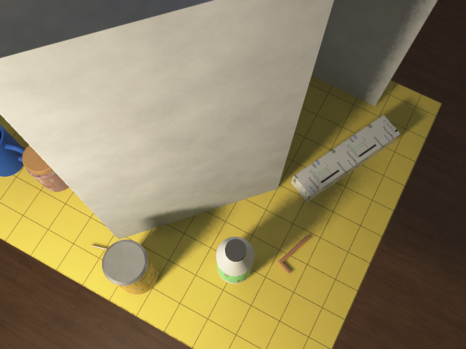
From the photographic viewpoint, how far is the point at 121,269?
725 millimetres

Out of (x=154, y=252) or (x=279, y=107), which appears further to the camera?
(x=154, y=252)

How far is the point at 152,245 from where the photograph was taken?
0.860m

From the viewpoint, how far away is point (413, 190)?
1.693m

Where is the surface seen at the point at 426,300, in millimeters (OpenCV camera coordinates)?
(594, 388, 1575)

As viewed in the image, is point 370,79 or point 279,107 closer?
point 279,107

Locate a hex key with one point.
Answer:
(291, 253)

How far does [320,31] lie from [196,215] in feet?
1.591

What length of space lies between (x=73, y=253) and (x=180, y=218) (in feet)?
0.608

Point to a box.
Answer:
(344, 158)

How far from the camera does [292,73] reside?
20.26 inches

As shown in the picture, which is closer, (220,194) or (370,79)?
(220,194)

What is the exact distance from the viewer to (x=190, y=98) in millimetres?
493

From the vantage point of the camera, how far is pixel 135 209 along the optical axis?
0.744 meters

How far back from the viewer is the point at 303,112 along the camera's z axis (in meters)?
0.945

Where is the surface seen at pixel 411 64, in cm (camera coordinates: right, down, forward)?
(64.7, -39.9, 185.3)

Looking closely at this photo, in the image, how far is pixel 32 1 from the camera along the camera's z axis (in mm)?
368

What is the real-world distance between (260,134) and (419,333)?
117.6 centimetres

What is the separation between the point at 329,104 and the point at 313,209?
0.207 metres
